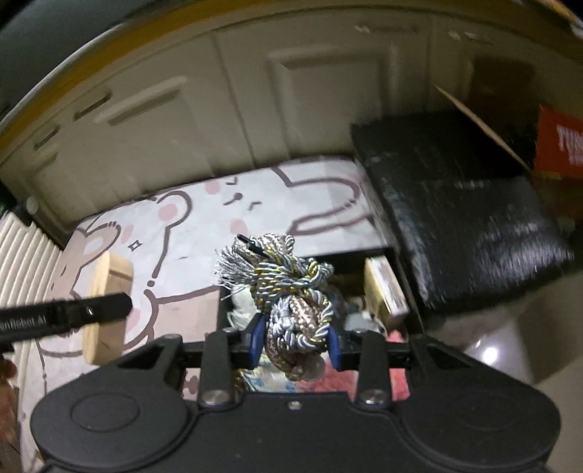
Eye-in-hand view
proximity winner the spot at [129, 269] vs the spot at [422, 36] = The spot at [129, 269]
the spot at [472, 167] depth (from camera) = 320 millimeters
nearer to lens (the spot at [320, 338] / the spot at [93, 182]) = The spot at [320, 338]
